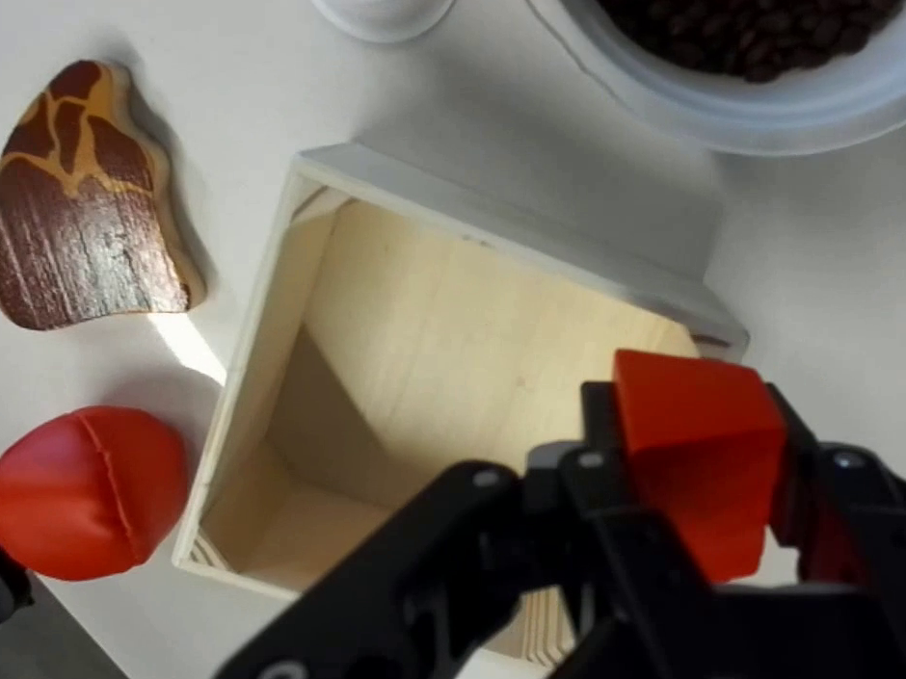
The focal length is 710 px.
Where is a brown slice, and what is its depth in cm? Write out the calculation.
Location: (83, 207)
Opposite edges: (40, 92), (107, 315)
Size in the image = √((107 − 40)² + (315 − 92)²) = 233 px
Actual size ≈ 7.1 cm
Depth = focal length × actual size ÷ size in the image = 710 × 7.1 ÷ 233 = 21.6 cm
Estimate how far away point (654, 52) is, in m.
0.227
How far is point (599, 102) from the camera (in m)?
0.235
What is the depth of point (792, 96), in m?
0.202
